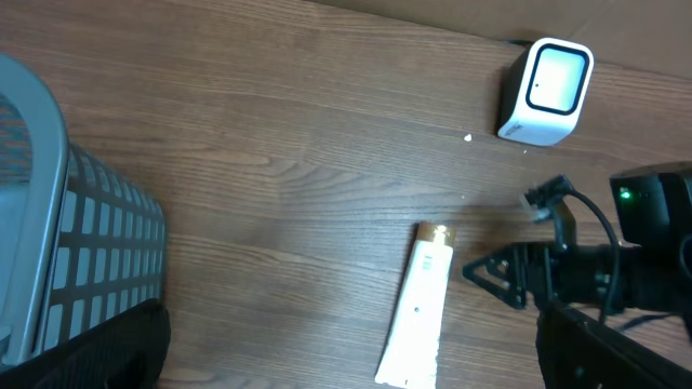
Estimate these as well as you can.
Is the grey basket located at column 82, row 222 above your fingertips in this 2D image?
yes

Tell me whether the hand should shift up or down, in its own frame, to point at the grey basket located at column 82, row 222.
down

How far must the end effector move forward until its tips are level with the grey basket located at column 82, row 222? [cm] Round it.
about 14 centimeters

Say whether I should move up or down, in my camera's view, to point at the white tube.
down

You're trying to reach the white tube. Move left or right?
right

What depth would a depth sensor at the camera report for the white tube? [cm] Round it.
about 45 centimeters

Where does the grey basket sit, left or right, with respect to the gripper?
left

